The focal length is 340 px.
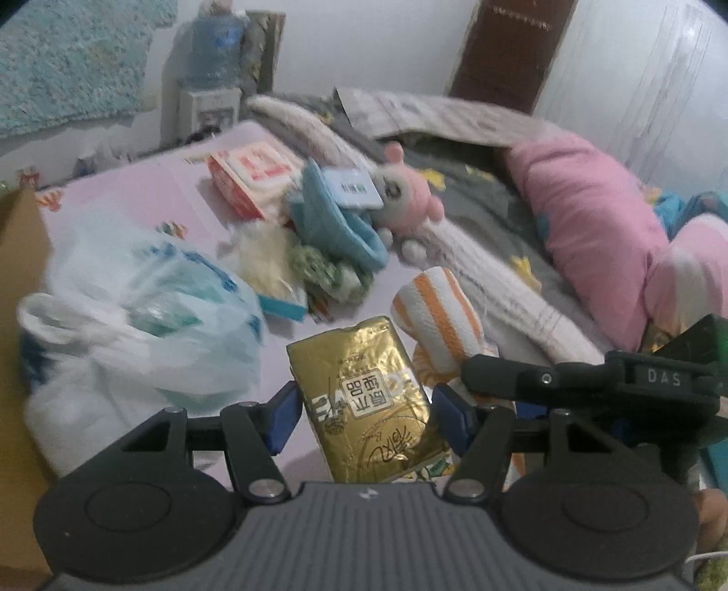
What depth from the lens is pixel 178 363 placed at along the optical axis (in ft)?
0.563

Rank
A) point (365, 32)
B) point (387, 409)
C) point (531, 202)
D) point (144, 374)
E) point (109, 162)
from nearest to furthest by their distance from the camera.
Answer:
point (387, 409), point (144, 374), point (531, 202), point (109, 162), point (365, 32)

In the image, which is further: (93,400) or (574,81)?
(574,81)

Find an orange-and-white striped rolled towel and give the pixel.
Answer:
(432,305)

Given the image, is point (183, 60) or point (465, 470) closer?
point (465, 470)

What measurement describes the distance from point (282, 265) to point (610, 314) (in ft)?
1.341

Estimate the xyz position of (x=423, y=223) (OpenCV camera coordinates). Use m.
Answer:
(0.066, -0.103, 0.393)

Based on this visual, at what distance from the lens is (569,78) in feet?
5.571

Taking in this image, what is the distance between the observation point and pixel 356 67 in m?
1.744

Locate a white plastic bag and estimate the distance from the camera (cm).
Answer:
[146, 318], 17.5 cm

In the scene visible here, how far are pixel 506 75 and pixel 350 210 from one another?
2.569m

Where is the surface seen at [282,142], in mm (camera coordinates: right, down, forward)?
(-158, -312, 569)

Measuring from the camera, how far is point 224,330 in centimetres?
19.7

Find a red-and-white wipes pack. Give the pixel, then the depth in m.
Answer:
(250, 177), 0.394 m

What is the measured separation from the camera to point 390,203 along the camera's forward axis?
0.372 meters

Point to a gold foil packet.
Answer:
[360, 364]

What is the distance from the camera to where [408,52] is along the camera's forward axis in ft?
6.108

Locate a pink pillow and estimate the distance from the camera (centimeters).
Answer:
(592, 218), 39.9 centimeters

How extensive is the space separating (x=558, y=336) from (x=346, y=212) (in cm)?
26.9

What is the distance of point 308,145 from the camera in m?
0.521

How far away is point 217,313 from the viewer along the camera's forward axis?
0.665ft

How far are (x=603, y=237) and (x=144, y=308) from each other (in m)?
0.515

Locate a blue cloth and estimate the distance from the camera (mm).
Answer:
(337,227), 336 mm
